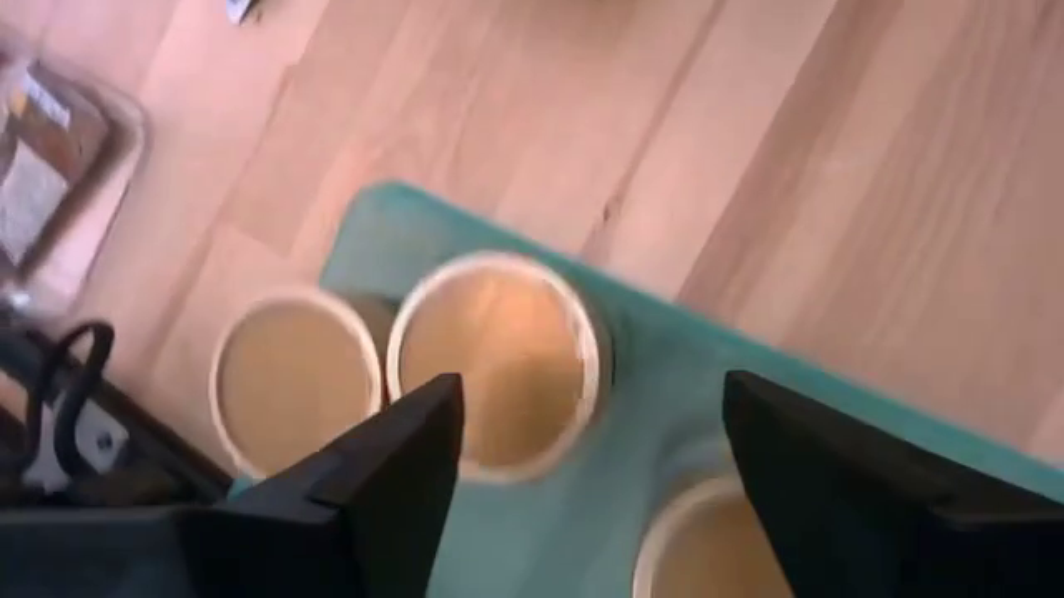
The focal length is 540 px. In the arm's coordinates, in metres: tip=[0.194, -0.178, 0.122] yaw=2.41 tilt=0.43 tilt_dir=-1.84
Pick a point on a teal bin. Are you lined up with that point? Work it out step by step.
Teal bin: at (665, 399)
Going straight down, the gripper lands at: (597, 385)
Error right in the picture ≈ 0.019 m
Error up in the picture ≈ -0.018 m
Picture right, in the arm's axes = (cos(yaw), sin(yaw)) = (cos(2.41), sin(2.41)) = (-0.744, 0.668)
Picture up, in the arm's axes = (-sin(yaw), cos(yaw)) = (-0.668, -0.744)
Move = error right × picture right + error up × picture up = 0.019 × (-0.744, 0.668) + (-0.018) × (-0.668, -0.744) = (-0.002, 0.026) m
New position = tip + move = (0.194, -0.178) + (-0.002, 0.026) = (0.192, -0.152) m
Distance to move = √((-0.002)² + 0.026²) = 0.026 m
Lined up (within 0.02 m)? 0.026 ≥ 0.02, so no
